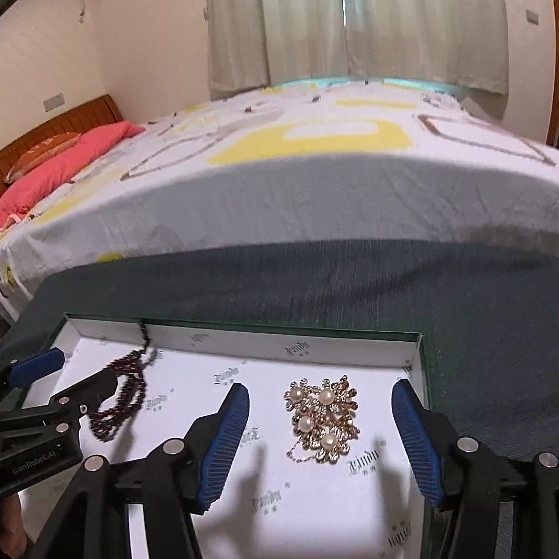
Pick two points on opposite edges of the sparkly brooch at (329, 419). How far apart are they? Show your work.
Real size ~ 3.6 cm
Opposite edges: (291, 421), (353, 419)
Apparent size = sqrt((353 - 291)**2 + (421 - 419)**2) = 62 px
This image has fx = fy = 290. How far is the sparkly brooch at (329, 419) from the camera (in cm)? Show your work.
Depth = focal length * real size / apparent size = 290 * 3.6 / 62 = 16.8 cm
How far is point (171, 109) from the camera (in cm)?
134.6
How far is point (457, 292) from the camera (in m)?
0.240
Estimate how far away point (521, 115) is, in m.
1.109
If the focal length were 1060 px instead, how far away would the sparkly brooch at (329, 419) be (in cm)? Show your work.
Depth = focal length * real size / apparent size = 1060 * 3.6 / 62 = 61.5 cm
